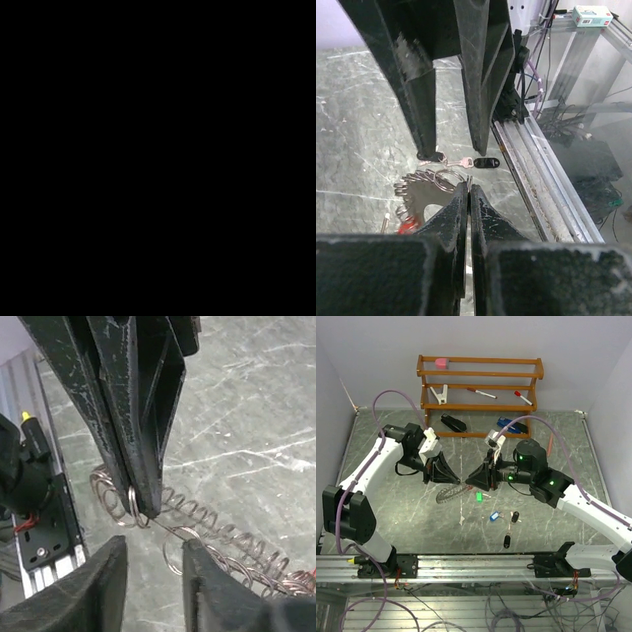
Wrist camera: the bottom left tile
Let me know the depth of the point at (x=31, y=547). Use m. It's about 0.503 m away.
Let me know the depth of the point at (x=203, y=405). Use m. It's about 0.513 m away.
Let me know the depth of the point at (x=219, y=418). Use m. It's about 0.496 m away.
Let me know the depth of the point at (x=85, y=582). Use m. It's about 0.098 m away.
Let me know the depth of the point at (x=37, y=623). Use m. It's about 0.072 m away.
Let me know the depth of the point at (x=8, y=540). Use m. It's about 0.567 m away.
